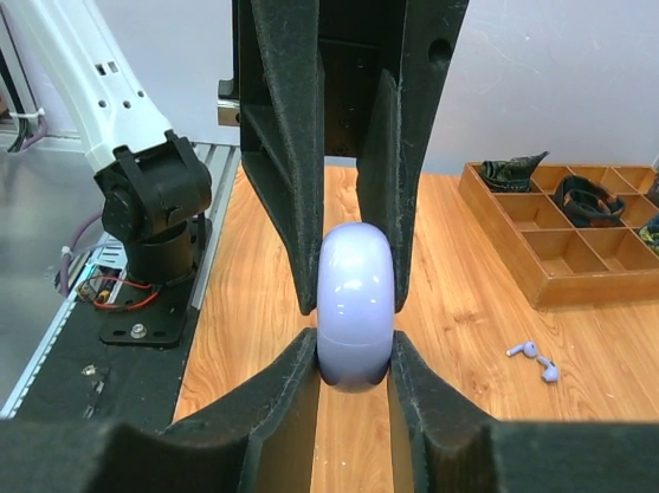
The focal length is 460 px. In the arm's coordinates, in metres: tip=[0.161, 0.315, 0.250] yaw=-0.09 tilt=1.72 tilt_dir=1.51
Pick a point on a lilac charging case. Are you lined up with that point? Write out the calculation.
Lilac charging case: pixel (356, 272)
Spot straight below the gripper: (355, 341)
Error right in the image ~ -0.004 m
Error up in the image ~ -0.009 m (measured in the arm's xy plane; from this camera angle, the point appears above the landing spot)
Image right, in the arm's axes = (cos(yaw), sin(yaw)) = (cos(-0.09), sin(-0.09)) = (0.996, -0.090)
Image up, in the arm's axes = (-sin(yaw), cos(yaw)) = (0.090, 0.996)
Move = error right * image right + error up * image up = -0.004 * (0.996, -0.090) + (-0.009) * (0.090, 0.996) = (-0.005, -0.009) m
Target = tip + move = (0.161, 0.315) + (-0.005, -0.009) = (0.156, 0.306) m
Length of the move = sqrt((-0.005)**2 + (-0.009)**2) = 0.010 m
Lined up (within 0.02 m)? 0.010 < 0.02, so yes
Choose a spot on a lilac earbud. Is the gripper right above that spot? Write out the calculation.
Lilac earbud: pixel (527, 348)
Spot straight below the gripper: (355, 341)
Error right in the image ~ 0.204 m
Error up in the image ~ 0.215 m
Image right, in the arm's axes = (cos(yaw), sin(yaw)) = (cos(-0.09), sin(-0.09)) = (0.996, -0.090)
Image up, in the arm's axes = (-sin(yaw), cos(yaw)) = (0.090, 0.996)
Move = error right * image right + error up * image up = 0.204 * (0.996, -0.090) + 0.215 * (0.090, 0.996) = (0.223, 0.196) m
Target = tip + move = (0.161, 0.315) + (0.223, 0.196) = (0.384, 0.511) m
Length of the move = sqrt(0.223**2 + 0.196**2) = 0.297 m
Lined up (within 0.02 m)? 0.297 >= 0.02, so no
